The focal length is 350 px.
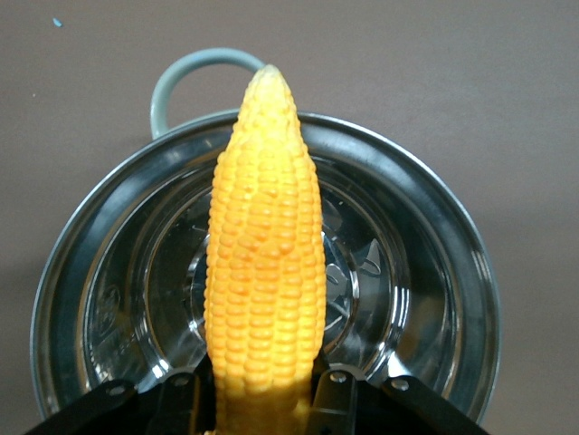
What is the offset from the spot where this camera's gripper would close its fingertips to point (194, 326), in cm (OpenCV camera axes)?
(-6.4, 2.3, 10.5)

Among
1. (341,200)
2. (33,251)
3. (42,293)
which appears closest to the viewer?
(42,293)

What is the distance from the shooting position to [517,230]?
1.044 ft

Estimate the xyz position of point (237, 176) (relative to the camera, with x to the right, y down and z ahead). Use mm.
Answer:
(-19, -15, 121)

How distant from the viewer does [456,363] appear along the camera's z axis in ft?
0.63

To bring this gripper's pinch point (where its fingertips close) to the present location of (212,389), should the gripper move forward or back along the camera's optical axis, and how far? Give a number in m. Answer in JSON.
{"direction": "back", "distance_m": 0.039}

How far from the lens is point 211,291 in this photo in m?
0.12

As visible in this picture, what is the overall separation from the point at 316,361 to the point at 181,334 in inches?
6.35

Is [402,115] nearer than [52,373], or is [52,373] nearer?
[52,373]

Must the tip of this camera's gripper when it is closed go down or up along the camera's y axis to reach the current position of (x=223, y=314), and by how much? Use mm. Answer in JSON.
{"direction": "up", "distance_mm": 28}

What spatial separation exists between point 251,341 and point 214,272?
0.03 m

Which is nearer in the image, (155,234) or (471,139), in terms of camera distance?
(155,234)

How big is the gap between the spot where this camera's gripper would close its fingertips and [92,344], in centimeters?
9.6

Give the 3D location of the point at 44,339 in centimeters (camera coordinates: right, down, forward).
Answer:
(-11.5, 5.6, 16.1)

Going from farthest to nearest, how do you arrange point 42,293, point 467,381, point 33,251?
point 33,251 → point 467,381 → point 42,293

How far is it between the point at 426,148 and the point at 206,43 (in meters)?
0.20

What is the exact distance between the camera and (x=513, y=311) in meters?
0.32

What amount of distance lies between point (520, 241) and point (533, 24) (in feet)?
0.63

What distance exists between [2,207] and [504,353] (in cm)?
45.6

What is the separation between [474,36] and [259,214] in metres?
0.29

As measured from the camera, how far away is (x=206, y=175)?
0.18 m

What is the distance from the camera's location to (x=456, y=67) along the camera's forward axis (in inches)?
11.87

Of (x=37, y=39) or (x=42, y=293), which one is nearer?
(x=42, y=293)

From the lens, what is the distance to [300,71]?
0.952ft

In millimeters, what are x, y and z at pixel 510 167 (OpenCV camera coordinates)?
(197, -47, 313)

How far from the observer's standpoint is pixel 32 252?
0.28 metres

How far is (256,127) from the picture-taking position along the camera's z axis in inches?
4.89
